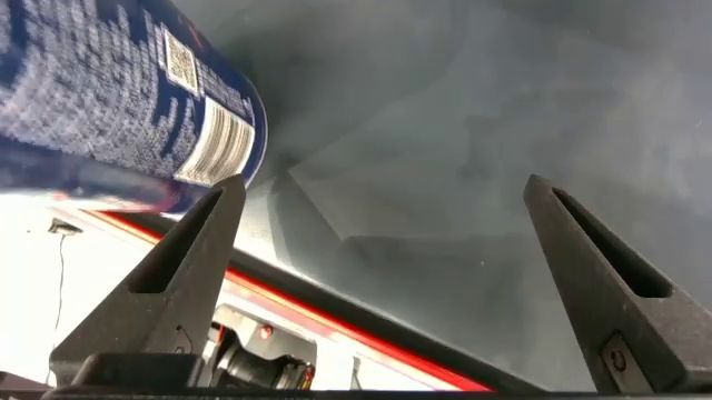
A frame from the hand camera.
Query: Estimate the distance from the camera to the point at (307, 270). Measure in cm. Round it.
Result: 14 cm
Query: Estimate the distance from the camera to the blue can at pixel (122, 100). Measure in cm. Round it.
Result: 8 cm
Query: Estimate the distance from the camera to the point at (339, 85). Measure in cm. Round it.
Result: 15 cm
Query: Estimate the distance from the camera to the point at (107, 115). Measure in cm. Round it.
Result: 8 cm
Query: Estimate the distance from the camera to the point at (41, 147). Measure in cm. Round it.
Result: 7 cm
